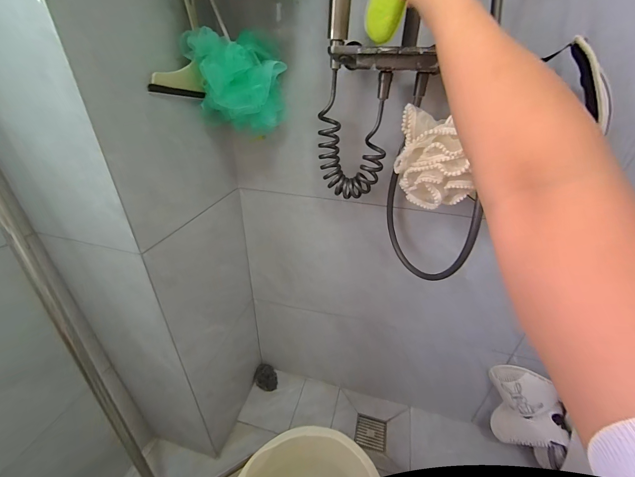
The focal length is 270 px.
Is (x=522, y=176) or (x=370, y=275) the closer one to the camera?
(x=522, y=176)

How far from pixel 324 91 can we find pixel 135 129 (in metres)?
0.365

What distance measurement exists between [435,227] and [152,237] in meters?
0.599

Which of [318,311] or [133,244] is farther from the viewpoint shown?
[318,311]

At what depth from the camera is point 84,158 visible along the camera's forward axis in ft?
1.278

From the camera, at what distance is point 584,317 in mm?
160

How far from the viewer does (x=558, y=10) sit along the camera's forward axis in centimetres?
42.3

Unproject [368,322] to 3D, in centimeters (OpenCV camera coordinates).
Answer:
(16.9, 27.9, 91.5)

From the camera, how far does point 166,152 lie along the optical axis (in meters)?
0.481

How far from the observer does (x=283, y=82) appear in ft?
1.920

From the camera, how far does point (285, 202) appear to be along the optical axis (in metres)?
0.715

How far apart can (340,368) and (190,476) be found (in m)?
0.582

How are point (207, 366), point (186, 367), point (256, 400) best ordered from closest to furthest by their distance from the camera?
point (186, 367) → point (207, 366) → point (256, 400)

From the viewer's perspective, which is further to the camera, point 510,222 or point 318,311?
point 318,311

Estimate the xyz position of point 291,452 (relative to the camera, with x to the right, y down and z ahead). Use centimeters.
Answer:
(-7.3, 59.9, 76.9)

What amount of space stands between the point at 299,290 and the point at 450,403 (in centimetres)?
70.1

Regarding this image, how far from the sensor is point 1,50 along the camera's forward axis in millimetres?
334

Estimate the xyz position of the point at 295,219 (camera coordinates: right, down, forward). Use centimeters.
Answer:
(-5.9, -5.0, 72.7)

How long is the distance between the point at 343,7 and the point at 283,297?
0.762 metres

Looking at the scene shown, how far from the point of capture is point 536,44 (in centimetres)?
45.3

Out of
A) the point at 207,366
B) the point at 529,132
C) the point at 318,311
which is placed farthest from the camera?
the point at 318,311

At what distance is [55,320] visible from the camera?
1.639 ft

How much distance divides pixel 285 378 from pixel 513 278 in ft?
3.592
